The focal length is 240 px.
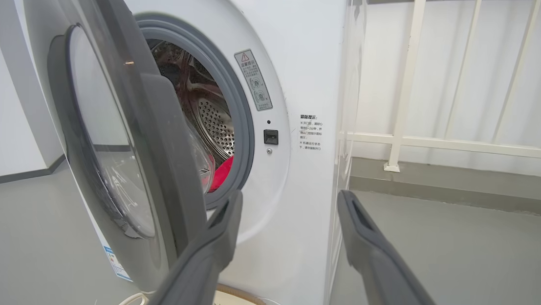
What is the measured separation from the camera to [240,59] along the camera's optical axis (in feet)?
1.053

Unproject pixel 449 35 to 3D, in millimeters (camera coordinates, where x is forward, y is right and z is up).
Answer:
(856, 673, 443)

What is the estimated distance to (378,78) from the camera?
0.973 metres

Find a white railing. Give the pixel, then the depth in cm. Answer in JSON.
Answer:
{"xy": [409, 79], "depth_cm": 89.5}

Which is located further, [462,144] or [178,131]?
[462,144]

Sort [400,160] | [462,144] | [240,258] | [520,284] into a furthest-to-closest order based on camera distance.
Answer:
[400,160], [462,144], [520,284], [240,258]

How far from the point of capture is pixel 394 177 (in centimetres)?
98.2

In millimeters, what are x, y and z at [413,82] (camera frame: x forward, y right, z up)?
(945, 583, 286)

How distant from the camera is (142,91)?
0.164 metres

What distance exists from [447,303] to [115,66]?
763 mm

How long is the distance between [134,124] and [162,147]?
23mm

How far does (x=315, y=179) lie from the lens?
1.056 feet

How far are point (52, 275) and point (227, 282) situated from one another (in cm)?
62.1

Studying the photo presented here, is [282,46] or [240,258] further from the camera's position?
[240,258]

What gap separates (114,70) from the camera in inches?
6.27

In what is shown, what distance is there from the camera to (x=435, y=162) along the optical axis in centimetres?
105.5

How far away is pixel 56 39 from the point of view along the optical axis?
1.240 ft

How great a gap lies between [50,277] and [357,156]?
47.91 inches
